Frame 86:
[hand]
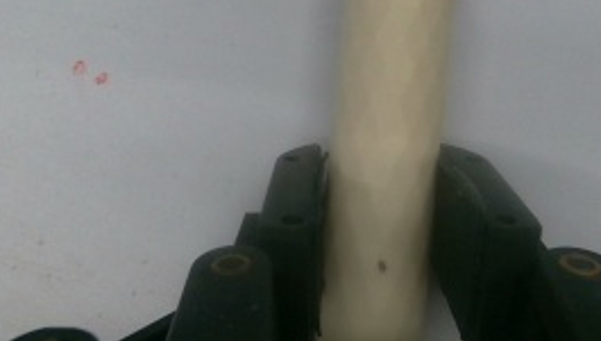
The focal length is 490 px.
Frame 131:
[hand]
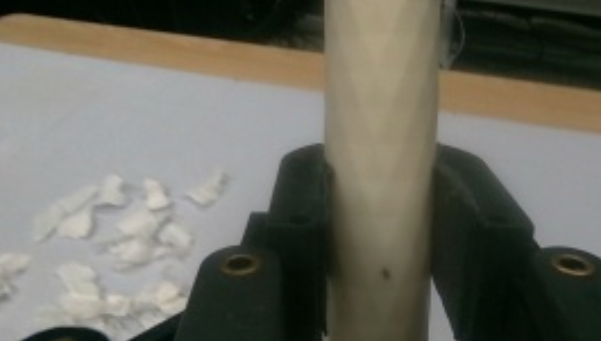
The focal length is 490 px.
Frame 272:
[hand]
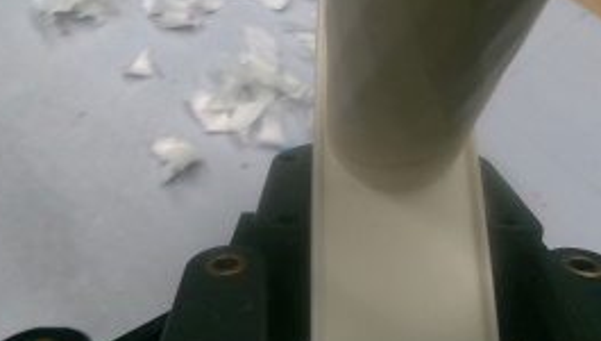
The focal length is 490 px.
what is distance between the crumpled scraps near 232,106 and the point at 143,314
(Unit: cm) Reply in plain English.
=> It's about 11cm.
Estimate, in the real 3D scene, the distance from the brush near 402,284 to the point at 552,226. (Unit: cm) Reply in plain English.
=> Around 21cm.
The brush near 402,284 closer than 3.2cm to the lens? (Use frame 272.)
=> No
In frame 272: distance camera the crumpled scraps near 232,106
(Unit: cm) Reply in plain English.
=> Depth: 26cm.
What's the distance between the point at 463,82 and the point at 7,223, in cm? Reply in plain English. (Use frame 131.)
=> They're about 39cm apart.
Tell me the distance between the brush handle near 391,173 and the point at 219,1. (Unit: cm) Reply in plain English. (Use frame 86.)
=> Around 7cm, point to point.
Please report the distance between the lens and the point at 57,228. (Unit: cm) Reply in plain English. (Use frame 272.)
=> Estimated at 22cm.
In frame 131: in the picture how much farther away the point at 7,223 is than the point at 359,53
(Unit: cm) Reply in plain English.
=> Depth difference is 26cm.
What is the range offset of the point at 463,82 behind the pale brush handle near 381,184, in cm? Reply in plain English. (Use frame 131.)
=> By about 37cm.
